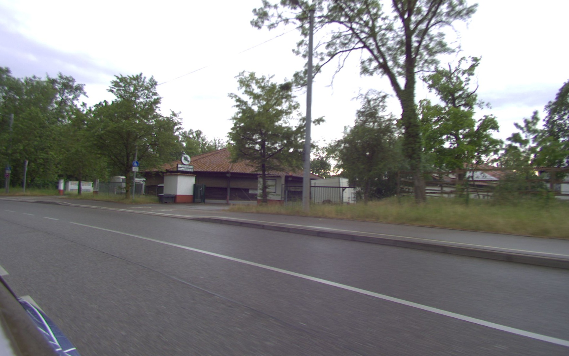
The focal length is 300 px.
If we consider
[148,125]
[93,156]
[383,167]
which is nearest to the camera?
[383,167]

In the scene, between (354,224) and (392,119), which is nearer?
(354,224)

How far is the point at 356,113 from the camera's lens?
1701cm

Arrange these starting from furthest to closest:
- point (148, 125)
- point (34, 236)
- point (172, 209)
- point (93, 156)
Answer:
1. point (93, 156)
2. point (148, 125)
3. point (172, 209)
4. point (34, 236)

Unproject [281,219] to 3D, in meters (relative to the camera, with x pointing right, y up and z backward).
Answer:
(0.05, -1.42, -10.19)

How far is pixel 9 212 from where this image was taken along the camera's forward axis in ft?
48.6

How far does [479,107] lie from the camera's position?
33275mm

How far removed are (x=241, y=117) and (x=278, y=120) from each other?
2.05m

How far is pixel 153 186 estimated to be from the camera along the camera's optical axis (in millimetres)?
29235

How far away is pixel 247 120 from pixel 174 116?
12.3 m

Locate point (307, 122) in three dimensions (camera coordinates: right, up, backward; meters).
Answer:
(1.41, 2.69, -15.09)

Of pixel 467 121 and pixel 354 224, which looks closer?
pixel 354 224

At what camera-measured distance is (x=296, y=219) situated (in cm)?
1039

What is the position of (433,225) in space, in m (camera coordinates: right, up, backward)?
(4.58, -1.39, -8.81)

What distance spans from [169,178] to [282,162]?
11.3 meters

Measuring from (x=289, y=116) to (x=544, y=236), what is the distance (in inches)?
535

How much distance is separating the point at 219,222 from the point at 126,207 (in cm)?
955

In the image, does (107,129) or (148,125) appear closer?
(107,129)

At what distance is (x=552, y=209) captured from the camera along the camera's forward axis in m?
9.07

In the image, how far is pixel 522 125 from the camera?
1776 centimetres

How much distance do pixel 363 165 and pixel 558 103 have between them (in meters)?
32.8

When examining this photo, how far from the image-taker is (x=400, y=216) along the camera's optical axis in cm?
1009

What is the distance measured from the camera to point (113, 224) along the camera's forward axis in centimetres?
1006
